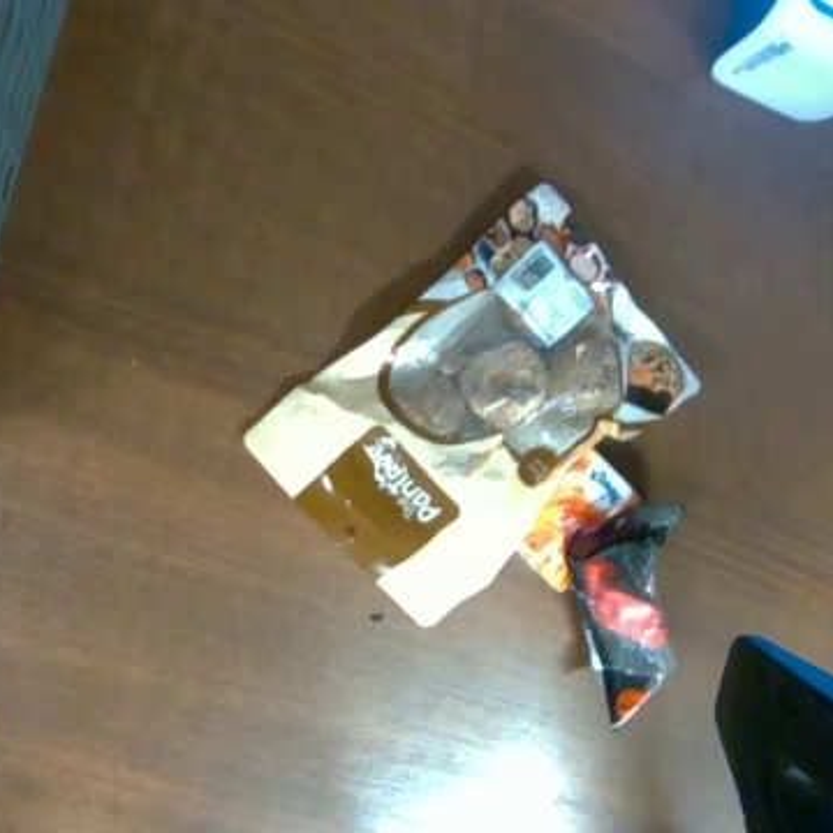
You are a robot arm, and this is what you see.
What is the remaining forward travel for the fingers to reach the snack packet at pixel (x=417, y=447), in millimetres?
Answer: Approx. 298 mm
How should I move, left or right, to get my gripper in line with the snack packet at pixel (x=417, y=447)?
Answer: Right
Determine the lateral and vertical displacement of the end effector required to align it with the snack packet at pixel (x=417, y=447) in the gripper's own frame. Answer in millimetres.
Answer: Right: 33 mm / down: 127 mm
